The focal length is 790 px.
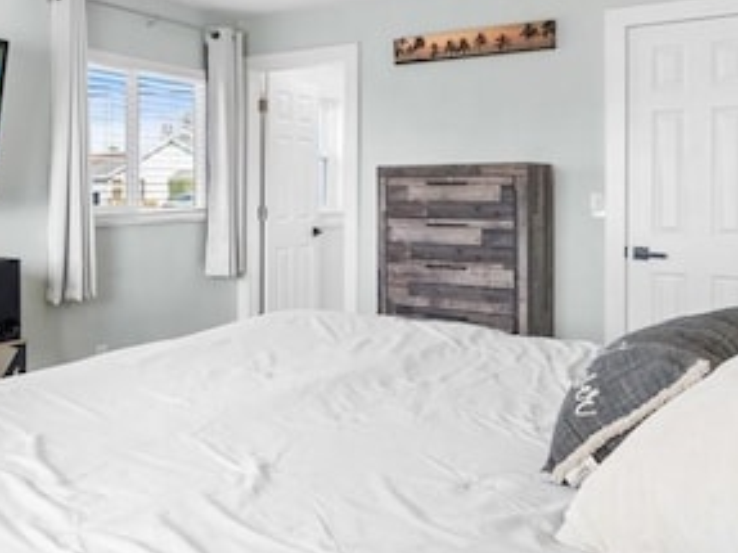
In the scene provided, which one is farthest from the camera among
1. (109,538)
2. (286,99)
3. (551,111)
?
(286,99)

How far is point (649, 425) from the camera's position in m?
1.13

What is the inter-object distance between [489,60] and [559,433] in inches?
134

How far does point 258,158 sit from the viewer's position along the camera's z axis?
5212 millimetres

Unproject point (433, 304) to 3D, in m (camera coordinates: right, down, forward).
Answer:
(0.31, 0.13, 4.32)

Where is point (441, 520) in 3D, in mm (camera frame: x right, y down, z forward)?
(99, 364, 1289)

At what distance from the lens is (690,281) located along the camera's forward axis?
4189mm

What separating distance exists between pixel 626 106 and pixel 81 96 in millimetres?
2800

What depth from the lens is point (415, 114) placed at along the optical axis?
4742mm

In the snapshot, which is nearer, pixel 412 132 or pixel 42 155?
pixel 42 155

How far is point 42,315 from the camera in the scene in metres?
3.95

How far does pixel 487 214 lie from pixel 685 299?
3.36ft

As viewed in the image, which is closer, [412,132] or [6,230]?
[6,230]

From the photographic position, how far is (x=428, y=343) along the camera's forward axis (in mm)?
2566

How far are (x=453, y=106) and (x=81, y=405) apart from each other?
10.8 feet

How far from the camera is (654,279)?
4.26 metres

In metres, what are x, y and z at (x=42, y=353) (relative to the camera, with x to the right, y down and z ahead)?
(-1.69, 0.40, 3.97)

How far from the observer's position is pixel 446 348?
253 cm

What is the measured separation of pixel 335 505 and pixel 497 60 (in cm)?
361

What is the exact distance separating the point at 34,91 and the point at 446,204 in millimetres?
2231

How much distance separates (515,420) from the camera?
1860 mm

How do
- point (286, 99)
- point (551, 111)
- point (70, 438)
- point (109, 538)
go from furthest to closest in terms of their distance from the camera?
1. point (286, 99)
2. point (551, 111)
3. point (70, 438)
4. point (109, 538)

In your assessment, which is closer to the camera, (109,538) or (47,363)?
(109,538)
